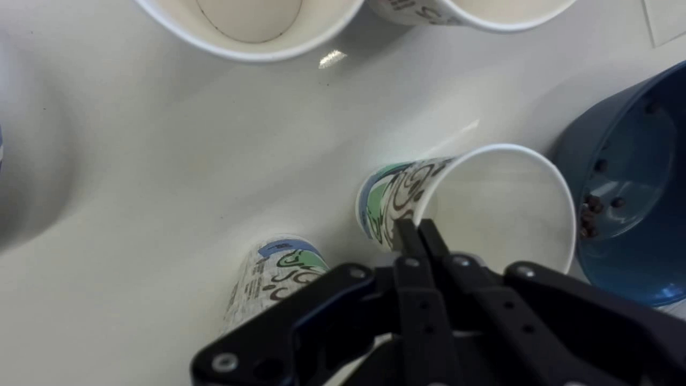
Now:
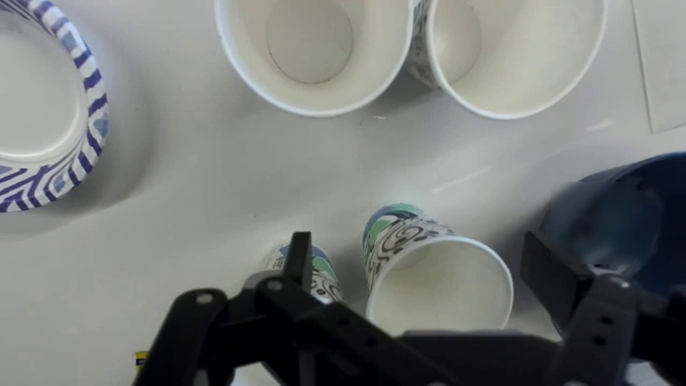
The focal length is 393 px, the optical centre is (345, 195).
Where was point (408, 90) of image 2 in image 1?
[377, 36]
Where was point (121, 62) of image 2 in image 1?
[8, 48]
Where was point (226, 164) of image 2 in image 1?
[174, 159]
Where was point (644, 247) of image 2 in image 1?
[659, 176]
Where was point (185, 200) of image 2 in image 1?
[131, 212]
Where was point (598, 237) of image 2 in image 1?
[611, 173]
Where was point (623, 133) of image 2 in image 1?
[625, 50]
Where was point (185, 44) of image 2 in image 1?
[88, 13]
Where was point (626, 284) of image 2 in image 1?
on the gripper
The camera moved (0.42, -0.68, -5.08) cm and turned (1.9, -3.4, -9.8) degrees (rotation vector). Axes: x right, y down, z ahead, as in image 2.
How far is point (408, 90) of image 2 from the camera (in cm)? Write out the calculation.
Match in image 1: (377, 36)
Lens distortion: small
Corrected for the turn = (377, 36) rotated by (-1.9, 3.4, 9.8) degrees = (425, 59)
Shift in y = 59 - 90 = -31 px
Pixels from centre = 59 - 195 = -136 px
Depth = (focal length * move down - pixels from centre * move ahead) / shift = (393 * (-0.68) - (-136) * (-5.08)) / (-31) = (-267.24 - 690.88) / (-31) = -958.12 / (-31) = 30.9 cm
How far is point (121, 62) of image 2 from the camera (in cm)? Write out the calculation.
Match in image 1: (8, 48)
Lens distortion: small
Corrected for the turn = (8, 48) rotated by (-1.9, 3.4, 9.8) degrees = (77, 19)
Shift in x = 77 - 121 = -44 px
Pixels from centre = 77 - 345 = -268 px
Depth = (focal length * move right - pixels from centre * move ahead) / shift = (393 * 0.42 - (-268) * (-5.08)) / (-44) = (165.06 - 1361.44) / (-44) = -1196.38 / (-44) = 27.2 cm
